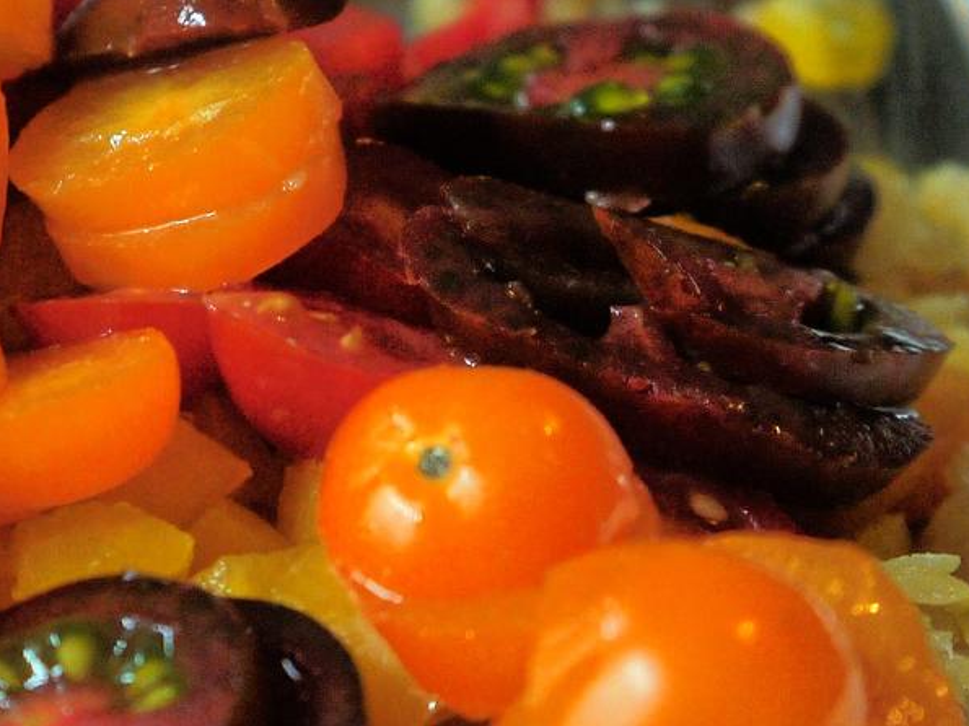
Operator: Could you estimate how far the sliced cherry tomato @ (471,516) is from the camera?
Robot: 0.191m.
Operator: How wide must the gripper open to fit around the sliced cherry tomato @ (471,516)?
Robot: 0.022m.
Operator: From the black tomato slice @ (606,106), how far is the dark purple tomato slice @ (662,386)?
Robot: 0.037m.
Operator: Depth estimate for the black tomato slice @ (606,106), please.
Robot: 0.240m.
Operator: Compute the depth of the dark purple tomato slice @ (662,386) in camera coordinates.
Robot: 0.210m.
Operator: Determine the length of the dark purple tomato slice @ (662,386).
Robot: 0.039m.
